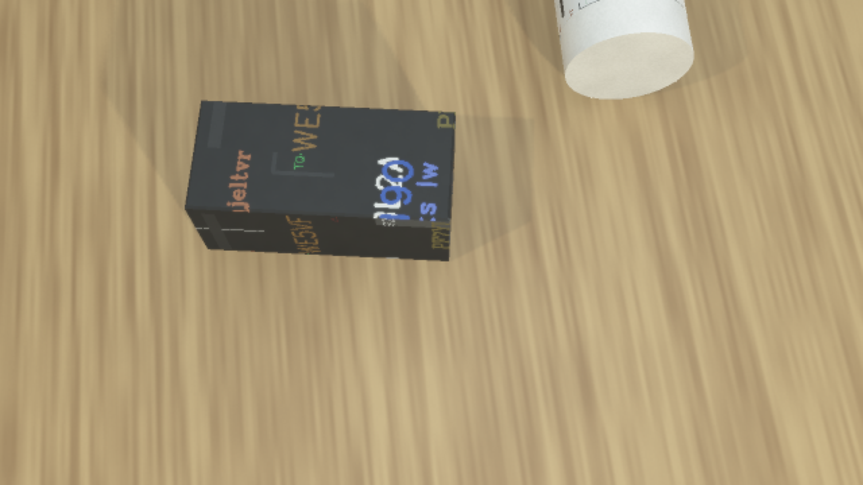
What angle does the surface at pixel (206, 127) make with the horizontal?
1 deg
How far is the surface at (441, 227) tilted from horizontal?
89 deg
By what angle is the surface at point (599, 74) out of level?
90 deg
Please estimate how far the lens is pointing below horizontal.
69 deg
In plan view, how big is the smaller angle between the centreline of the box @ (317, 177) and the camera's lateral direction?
3 deg
